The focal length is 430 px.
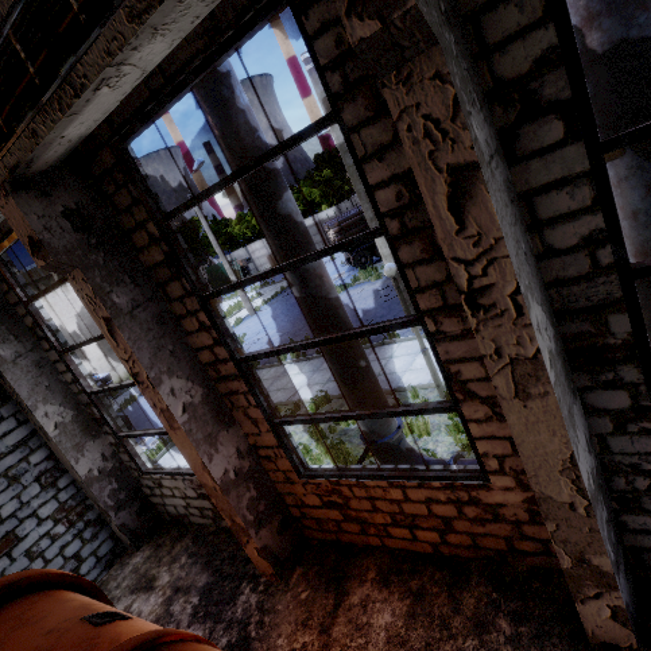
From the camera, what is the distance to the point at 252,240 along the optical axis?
54.9 metres

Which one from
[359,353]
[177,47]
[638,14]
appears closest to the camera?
[638,14]

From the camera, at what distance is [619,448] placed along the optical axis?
3867 millimetres

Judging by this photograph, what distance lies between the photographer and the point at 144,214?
540 cm

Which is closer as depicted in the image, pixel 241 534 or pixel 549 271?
pixel 549 271

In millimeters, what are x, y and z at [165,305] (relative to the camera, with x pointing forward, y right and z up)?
(5993, -2209, 272)

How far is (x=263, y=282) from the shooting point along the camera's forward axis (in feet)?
147

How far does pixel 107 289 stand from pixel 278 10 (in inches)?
143

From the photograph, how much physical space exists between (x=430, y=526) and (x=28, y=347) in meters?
7.95

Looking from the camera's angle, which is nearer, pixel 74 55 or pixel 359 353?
pixel 74 55

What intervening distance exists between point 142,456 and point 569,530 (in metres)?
8.34

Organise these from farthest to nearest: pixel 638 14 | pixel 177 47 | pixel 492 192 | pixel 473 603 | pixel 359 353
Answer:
1. pixel 359 353
2. pixel 473 603
3. pixel 177 47
4. pixel 638 14
5. pixel 492 192

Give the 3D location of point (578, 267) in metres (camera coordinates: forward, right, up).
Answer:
(3.35, 1.98, 0.45)

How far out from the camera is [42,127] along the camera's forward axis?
13.3ft

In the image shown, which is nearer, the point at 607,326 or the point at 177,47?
the point at 607,326

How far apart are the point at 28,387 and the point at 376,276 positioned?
1787cm

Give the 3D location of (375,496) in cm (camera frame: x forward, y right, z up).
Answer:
(583, 69, -234)

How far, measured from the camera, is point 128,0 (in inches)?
119

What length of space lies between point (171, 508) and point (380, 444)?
17.6ft

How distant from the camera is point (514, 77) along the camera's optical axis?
3.00 m

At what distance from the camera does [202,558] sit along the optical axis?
7963 mm

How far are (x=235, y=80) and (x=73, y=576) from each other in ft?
23.5

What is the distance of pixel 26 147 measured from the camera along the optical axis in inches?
169
